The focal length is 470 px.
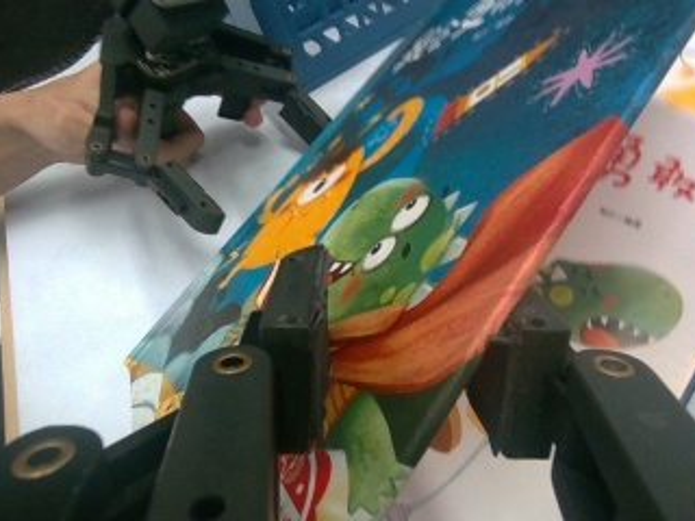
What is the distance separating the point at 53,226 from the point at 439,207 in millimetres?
340

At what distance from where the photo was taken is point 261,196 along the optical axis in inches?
12.10

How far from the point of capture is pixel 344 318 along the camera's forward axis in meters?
0.111

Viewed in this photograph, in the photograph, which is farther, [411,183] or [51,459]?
[411,183]

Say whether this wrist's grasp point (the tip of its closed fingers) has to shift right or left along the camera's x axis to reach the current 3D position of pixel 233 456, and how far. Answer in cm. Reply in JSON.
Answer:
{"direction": "left", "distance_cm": 2.2}

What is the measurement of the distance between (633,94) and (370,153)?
10.4cm

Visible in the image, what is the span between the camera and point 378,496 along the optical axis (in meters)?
0.076

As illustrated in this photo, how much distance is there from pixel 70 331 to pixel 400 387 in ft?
0.864

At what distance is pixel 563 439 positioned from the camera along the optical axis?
0.070 metres

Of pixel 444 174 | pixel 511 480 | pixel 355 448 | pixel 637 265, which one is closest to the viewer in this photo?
pixel 355 448

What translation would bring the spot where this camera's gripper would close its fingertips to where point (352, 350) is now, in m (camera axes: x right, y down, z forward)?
(-0.009, 0.012, -0.015)

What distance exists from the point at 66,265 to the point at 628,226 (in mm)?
340

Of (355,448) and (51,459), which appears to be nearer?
(51,459)

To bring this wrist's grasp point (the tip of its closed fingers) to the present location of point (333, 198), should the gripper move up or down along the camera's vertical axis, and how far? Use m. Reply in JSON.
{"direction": "up", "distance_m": 0.030}

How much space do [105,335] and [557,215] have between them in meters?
0.262

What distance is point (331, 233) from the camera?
0.541 feet

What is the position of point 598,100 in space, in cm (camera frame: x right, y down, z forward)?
(5.1, -3.2, 9.4)

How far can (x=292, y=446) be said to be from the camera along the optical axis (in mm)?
78

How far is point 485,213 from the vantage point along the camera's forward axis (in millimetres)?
96

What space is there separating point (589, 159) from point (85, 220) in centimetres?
35.2

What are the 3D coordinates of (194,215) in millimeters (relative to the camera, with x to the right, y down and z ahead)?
(-75, -22, 232)

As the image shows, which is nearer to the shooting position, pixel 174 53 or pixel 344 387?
pixel 344 387

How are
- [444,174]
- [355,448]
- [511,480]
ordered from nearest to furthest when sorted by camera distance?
[355,448]
[444,174]
[511,480]

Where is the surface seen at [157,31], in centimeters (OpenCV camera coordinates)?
(-9.1, -11.0, 22.6)

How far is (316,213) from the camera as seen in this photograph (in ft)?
0.600

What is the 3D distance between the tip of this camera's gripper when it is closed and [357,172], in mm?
78

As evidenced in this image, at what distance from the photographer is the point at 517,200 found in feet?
0.301
